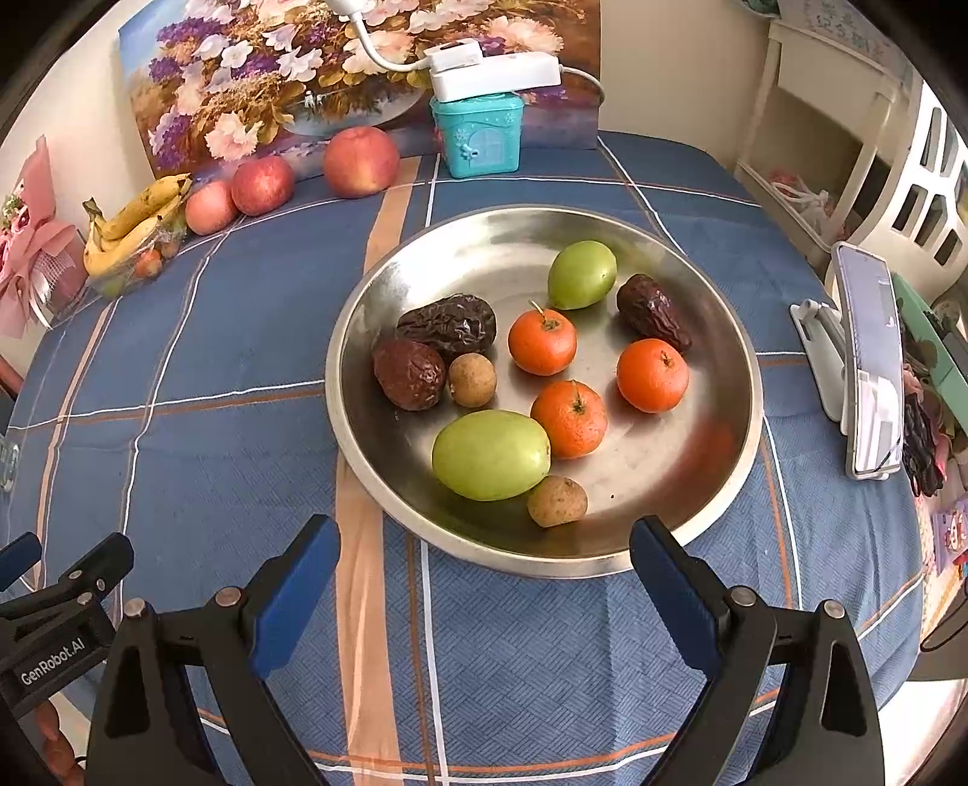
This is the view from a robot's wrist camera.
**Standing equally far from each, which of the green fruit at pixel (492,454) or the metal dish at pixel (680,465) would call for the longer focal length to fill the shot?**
the green fruit

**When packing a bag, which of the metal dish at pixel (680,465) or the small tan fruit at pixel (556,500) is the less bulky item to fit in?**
the small tan fruit

